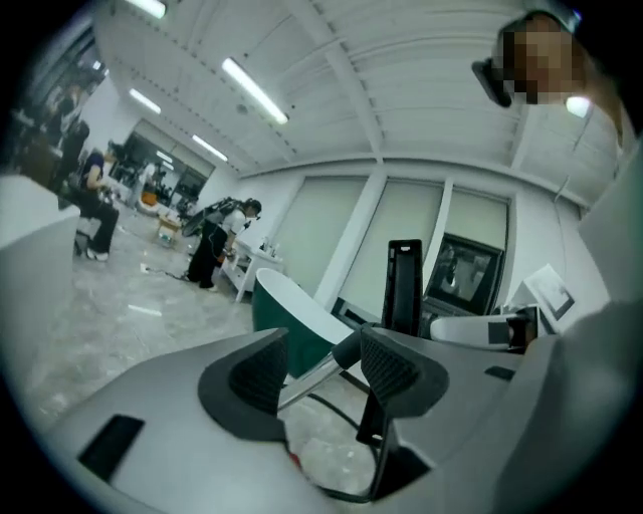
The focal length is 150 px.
the surface at x=357, y=371 vs the surface at x=220, y=143 closest: the surface at x=357, y=371
viewer distance to the surface at x=347, y=309: 2.26 m
depth of the surface at x=330, y=202: 2.47 m
camera depth of the surface at x=300, y=164: 2.90 m
distance from camera to the surface at x=348, y=189: 2.37 m
the surface at x=329, y=249 z distance from camera: 2.17 m
real distance the surface at x=329, y=249 to the surface at x=347, y=309: 0.98 m
